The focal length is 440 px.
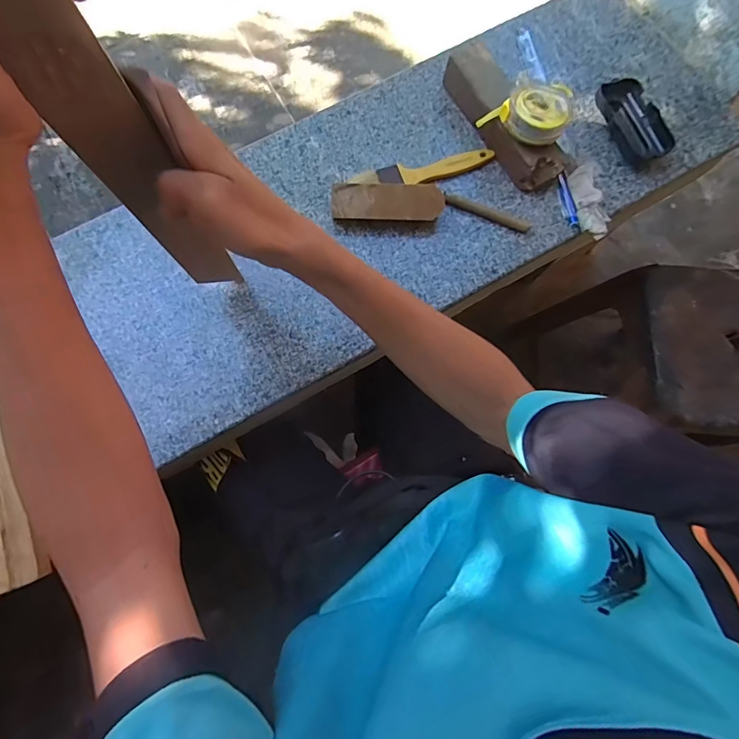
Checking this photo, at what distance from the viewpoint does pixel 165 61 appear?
150.0cm

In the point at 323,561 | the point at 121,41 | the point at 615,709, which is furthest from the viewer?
the point at 121,41

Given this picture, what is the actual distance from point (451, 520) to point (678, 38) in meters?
0.666

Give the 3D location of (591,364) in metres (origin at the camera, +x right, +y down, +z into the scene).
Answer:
(0.521, -0.018, 1.078)

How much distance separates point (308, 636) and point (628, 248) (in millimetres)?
1261

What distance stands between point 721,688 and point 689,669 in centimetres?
1.0

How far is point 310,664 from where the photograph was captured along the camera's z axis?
0.278 metres

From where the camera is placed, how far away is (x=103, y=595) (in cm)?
20.7

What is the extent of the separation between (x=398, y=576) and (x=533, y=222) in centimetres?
40.0

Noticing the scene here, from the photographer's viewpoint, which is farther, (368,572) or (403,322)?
(368,572)

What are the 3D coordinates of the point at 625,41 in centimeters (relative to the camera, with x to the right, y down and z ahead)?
(33.3, -43.1, 56.0)

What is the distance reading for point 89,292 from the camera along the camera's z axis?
1.526 feet

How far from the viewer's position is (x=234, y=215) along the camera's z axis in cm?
22.8

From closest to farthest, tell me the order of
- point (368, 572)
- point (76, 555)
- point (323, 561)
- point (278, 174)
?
point (76, 555), point (368, 572), point (323, 561), point (278, 174)

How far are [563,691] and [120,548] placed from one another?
208mm

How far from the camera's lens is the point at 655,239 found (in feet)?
3.981

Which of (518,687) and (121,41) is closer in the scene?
(518,687)

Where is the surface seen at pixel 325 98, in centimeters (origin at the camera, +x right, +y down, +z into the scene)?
(-16.2, -96.7, 146.2)

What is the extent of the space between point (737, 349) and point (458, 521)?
1.948ft

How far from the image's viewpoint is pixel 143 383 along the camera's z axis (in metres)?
0.453

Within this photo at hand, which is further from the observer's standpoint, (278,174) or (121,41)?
(121,41)

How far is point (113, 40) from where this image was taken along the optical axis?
1448mm

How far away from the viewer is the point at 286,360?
46.6 cm
